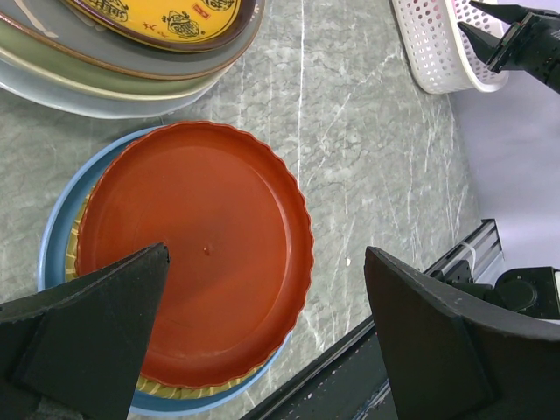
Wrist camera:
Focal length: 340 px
Would the horizontal pixel coordinate of the centre be smaller than that of the blue plate seen at (51, 267)?
no
In photo terms, if a rope tied to the yellow woven plate seen at (150, 387) is pulled rightwards, does the yellow woven plate seen at (150, 387) move away from the centre or toward the centre?
toward the centre
Which side border of the image, right or left, has less space between it and the yellow woven plate seen at (150, 387)?
left
